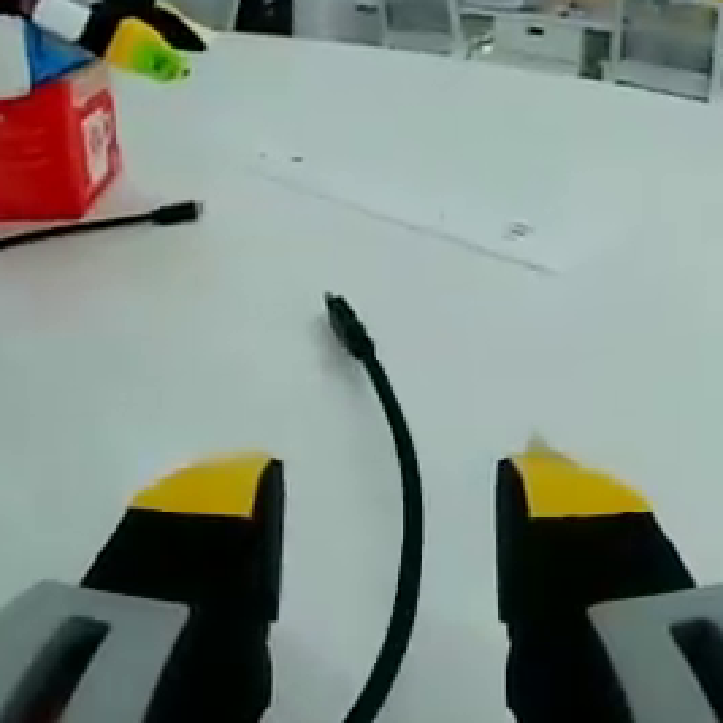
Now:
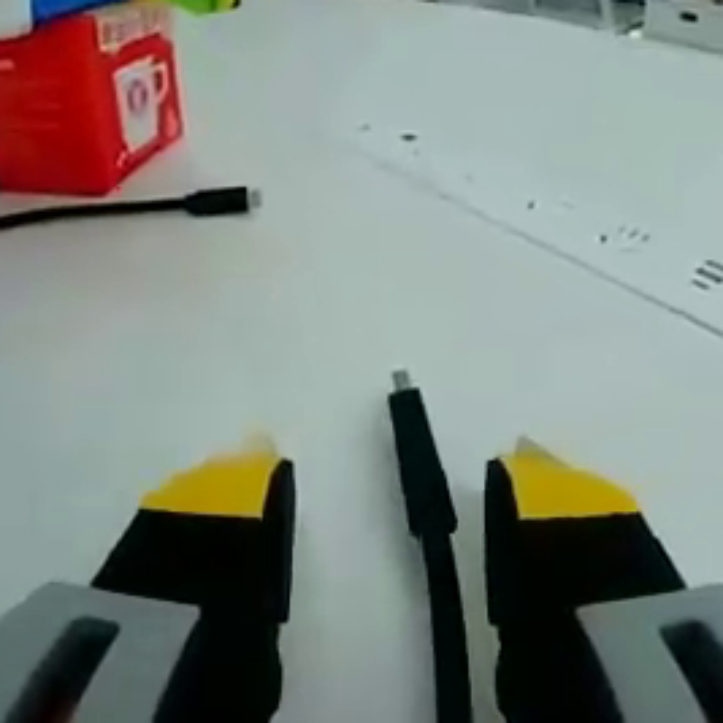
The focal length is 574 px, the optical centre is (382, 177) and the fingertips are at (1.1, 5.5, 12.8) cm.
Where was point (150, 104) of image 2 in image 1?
[103, 145]
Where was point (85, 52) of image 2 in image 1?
[63, 108]
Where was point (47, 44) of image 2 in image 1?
[34, 103]
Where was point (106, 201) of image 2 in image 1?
[81, 222]
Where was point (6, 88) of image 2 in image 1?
out of view
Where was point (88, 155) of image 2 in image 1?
[65, 187]
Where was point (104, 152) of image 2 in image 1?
[76, 185]
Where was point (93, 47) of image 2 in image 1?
[69, 103]
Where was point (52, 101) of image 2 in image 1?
[36, 146]
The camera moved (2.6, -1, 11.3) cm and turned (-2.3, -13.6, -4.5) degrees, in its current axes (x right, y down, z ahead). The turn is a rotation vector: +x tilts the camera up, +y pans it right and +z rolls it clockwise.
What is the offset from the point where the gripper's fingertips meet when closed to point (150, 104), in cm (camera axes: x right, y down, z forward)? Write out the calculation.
Match in image 1: (103, 145)
Lens distortion: too large to triangulate
Estimated depth ≈ 31.1 cm
Right of the camera ≈ -13.4 cm
Down from the camera ≈ -4.2 cm
From the fingertips = (right, down, depth) − fingertips = (-13.4, -4.2, 31.1) − (1.1, 5.5, 12.8) = (-14.5, -9.7, 18.3) cm
Is that point where the fingertips would close? no
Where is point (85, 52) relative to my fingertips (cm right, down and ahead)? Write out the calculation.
Match in image 1: (63, 108)
Lens distortion: too large to triangulate
Estimated depth ≈ 24.5 cm
Right of the camera ≈ -14.3 cm
Down from the camera ≈ -6.0 cm
From the fingertips = (right, down, depth) − fingertips = (-14.3, -6.0, 24.5) − (1.1, 5.5, 12.8) = (-15.4, -11.5, 11.7) cm
Is that point where the fingertips would close? no
